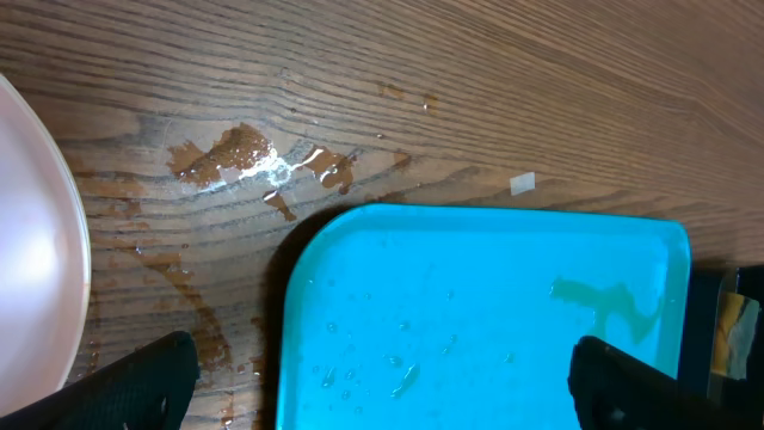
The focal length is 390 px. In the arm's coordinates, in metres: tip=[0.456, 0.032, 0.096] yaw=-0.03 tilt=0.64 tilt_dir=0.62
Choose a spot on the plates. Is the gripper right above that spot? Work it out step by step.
Plates: pixel (35, 275)
Where the gripper would land: (268, 269)
Offset right in the picture ~ -0.082 m
Offset up in the picture ~ 0.010 m
Picture right, in the arm's axes = (cos(yaw), sin(yaw)) = (cos(-0.03), sin(-0.03)) = (1.000, -0.030)
Picture up, in the arm's axes = (-sin(yaw), cos(yaw)) = (0.030, 1.000)
Move = offset right * picture right + offset up * picture up = -0.082 * (1.000, -0.030) + 0.010 * (0.030, 1.000) = (-0.082, 0.012) m
New position = tip + move = (0.456, 0.032) + (-0.082, 0.012) = (0.374, 0.044) m
Length of the move = sqrt((-0.082)**2 + 0.012**2) = 0.083 m
Lined up (within 0.02 m)? 0.083 >= 0.02, so no
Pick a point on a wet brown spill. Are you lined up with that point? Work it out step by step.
Wet brown spill: pixel (245, 158)
Where the gripper would land: (268, 269)
Offset right in the picture ~ -0.010 m
Offset up in the picture ~ 0.053 m
Picture right, in the arm's axes = (cos(yaw), sin(yaw)) = (cos(-0.03), sin(-0.03)) = (1.000, -0.030)
Picture up, in the arm's axes = (-sin(yaw), cos(yaw)) = (0.030, 1.000)
Move = offset right * picture right + offset up * picture up = -0.010 * (1.000, -0.030) + 0.053 * (0.030, 1.000) = (-0.008, 0.053) m
New position = tip + move = (0.456, 0.032) + (-0.008, 0.053) = (0.448, 0.085) m
Length of the move = sqrt((-0.008)**2 + 0.053**2) = 0.054 m
Lined up (within 0.02 m)? 0.054 >= 0.02, so no
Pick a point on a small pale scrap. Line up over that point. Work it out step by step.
Small pale scrap: pixel (523, 183)
Where the gripper would land: (268, 269)
Offset right in the picture ~ 0.180 m
Offset up in the picture ~ 0.043 m
Picture right, in the arm's axes = (cos(yaw), sin(yaw)) = (cos(-0.03), sin(-0.03)) = (1.000, -0.030)
Picture up, in the arm's axes = (-sin(yaw), cos(yaw)) = (0.030, 1.000)
Move = offset right * picture right + offset up * picture up = 0.180 * (1.000, -0.030) + 0.043 * (0.030, 1.000) = (0.181, 0.038) m
New position = tip + move = (0.456, 0.032) + (0.181, 0.038) = (0.637, 0.070) m
Length of the move = sqrt(0.181**2 + 0.038**2) = 0.185 m
Already lined up (within 0.02 m)? 0.185 >= 0.02, so no
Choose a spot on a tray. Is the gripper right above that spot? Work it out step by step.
Tray: pixel (479, 312)
Where the gripper would land: (268, 269)
Offset right in the picture ~ 0.138 m
Offset up in the picture ~ -0.043 m
Picture right, in the arm's axes = (cos(yaw), sin(yaw)) = (cos(-0.03), sin(-0.03)) = (1.000, -0.030)
Picture up, in the arm's axes = (-sin(yaw), cos(yaw)) = (0.030, 1.000)
Move = offset right * picture right + offset up * picture up = 0.138 * (1.000, -0.030) + (-0.043) * (0.030, 1.000) = (0.137, -0.047) m
New position = tip + move = (0.456, 0.032) + (0.137, -0.047) = (0.593, -0.015) m
Length of the move = sqrt(0.137**2 + (-0.047)**2) = 0.145 m
Lined up (within 0.02 m)? 0.145 >= 0.02, so no
